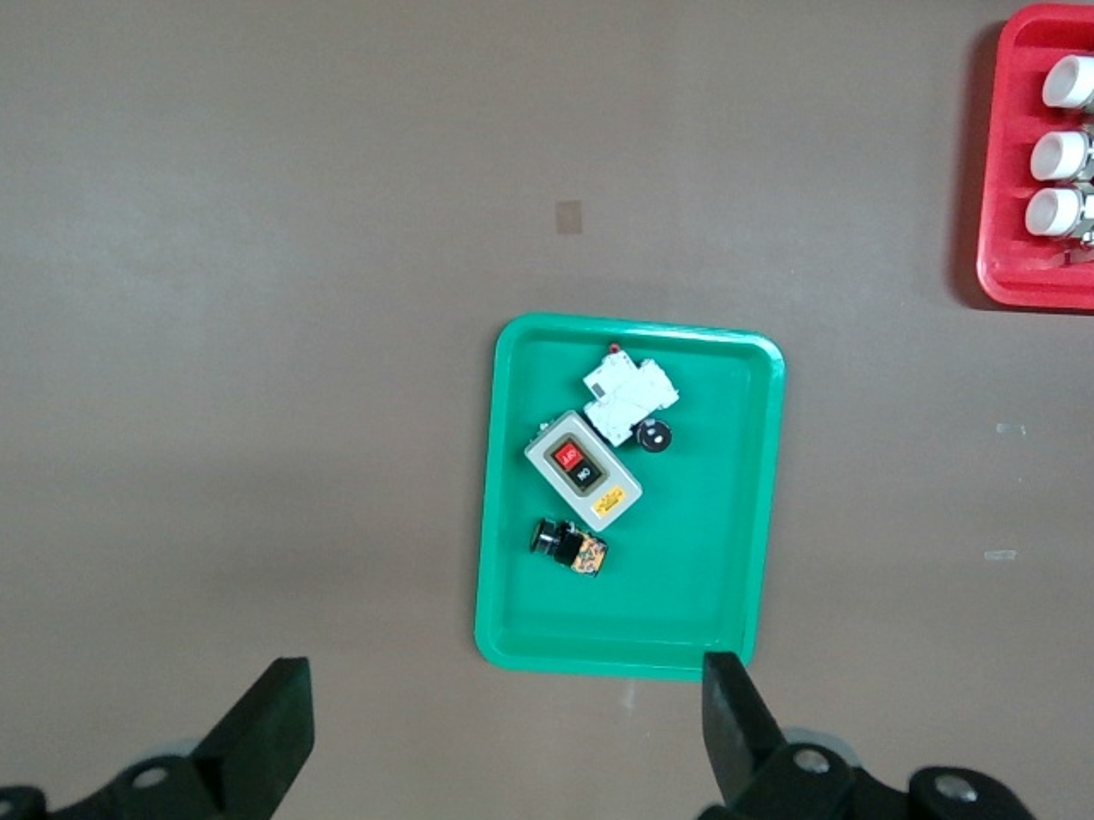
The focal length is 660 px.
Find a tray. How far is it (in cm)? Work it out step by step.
Position in the image: (674, 593)
Endpoints: (615, 673), (643, 322)
Apparent size = √((643 - 615)² + (673 - 322)²) = 352 px
Real size ≈ 32.6 cm
Depth = focal length · real size / apparent size = 660 · 32.6 / 352 = 61.1 cm
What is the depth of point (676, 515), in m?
0.633
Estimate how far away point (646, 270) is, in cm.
61.4
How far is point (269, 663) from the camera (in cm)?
63.5
